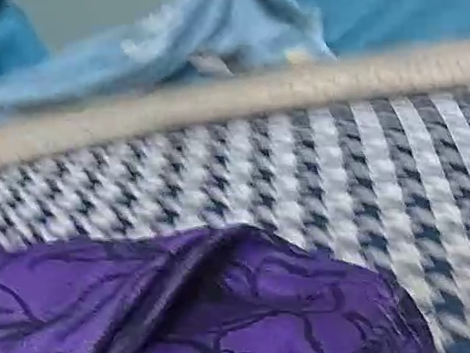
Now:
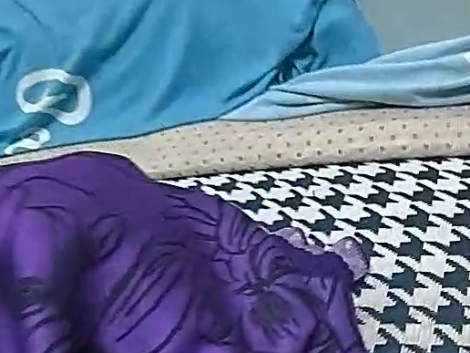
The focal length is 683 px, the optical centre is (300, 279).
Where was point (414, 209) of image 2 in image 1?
[81, 199]
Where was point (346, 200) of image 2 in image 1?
[24, 199]
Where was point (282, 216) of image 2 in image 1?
out of view
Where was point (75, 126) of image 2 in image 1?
out of view
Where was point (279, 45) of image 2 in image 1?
out of view
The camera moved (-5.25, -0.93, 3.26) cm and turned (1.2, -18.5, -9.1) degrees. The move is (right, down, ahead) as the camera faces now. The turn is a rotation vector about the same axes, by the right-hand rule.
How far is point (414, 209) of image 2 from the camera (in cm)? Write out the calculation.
Same point in image 1: (81, 199)
Lens distortion: too large to triangulate
Depth ≈ 35.3 cm
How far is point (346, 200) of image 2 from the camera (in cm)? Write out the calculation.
Same point in image 1: (24, 199)
Lens distortion: too large to triangulate
Depth ≈ 37.6 cm
